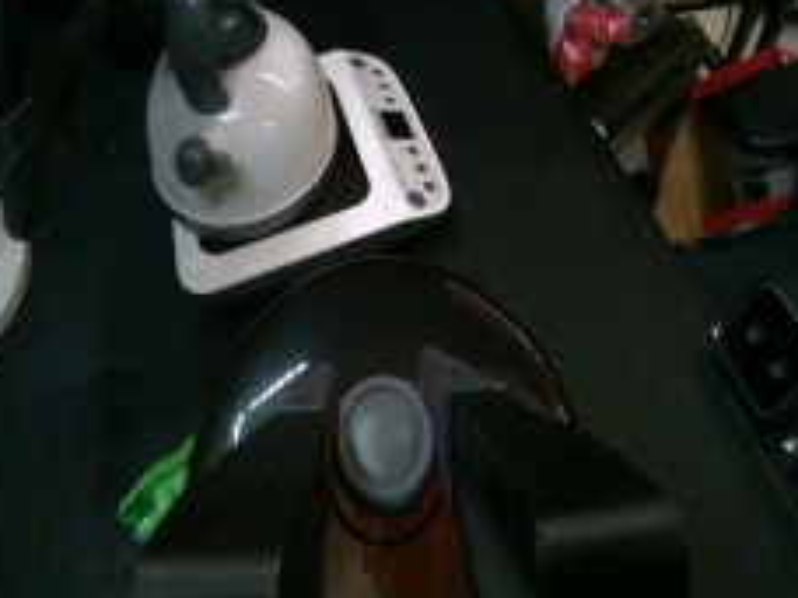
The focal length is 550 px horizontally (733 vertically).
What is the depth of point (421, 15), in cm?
53.7
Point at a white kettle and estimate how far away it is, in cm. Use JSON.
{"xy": [243, 120], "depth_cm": 32.6}
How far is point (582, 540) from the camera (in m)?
0.071
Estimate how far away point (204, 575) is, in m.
0.070
